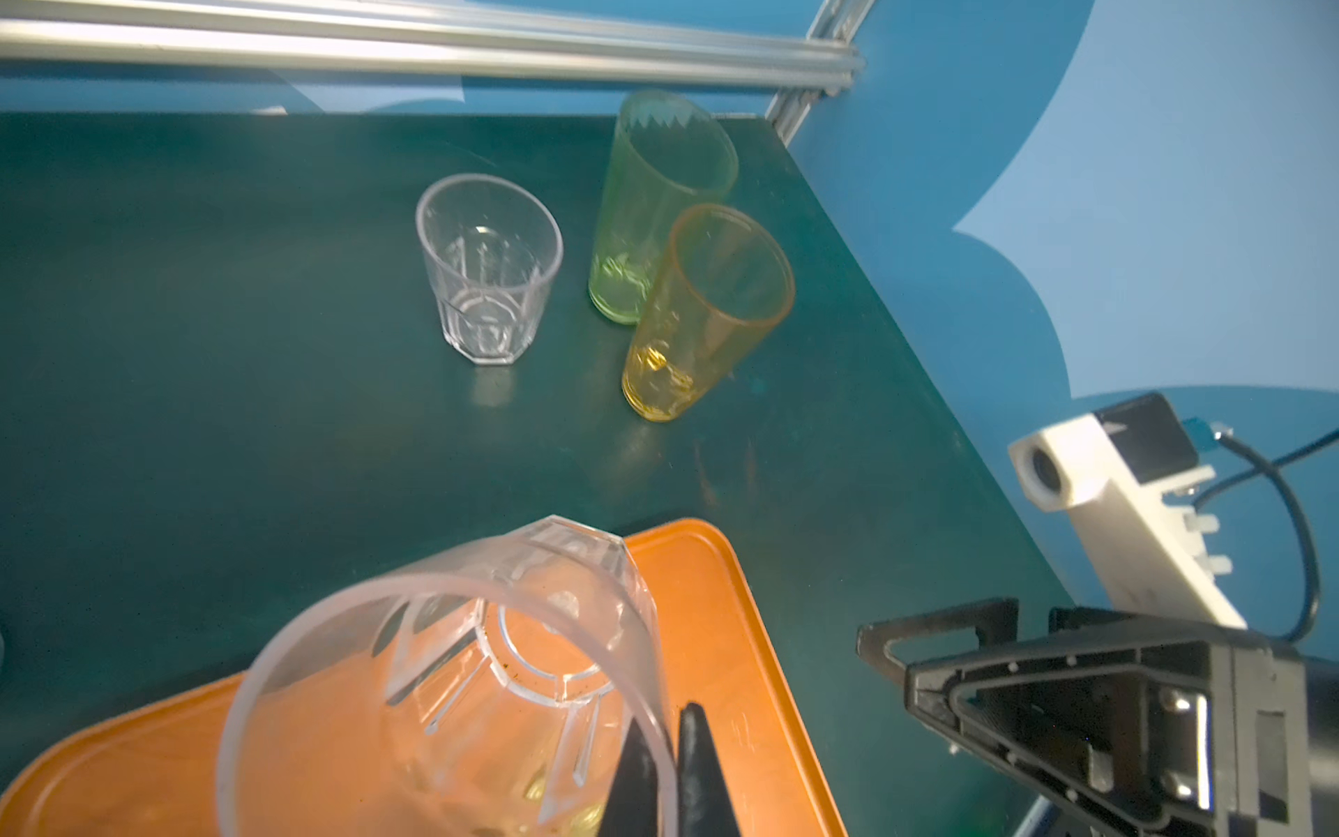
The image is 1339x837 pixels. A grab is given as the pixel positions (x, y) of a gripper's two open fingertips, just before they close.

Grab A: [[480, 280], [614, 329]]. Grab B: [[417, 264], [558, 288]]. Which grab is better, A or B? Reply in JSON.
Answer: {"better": "B", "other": "blocked"}

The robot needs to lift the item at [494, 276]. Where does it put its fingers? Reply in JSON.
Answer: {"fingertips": [[417, 264], [558, 292]]}

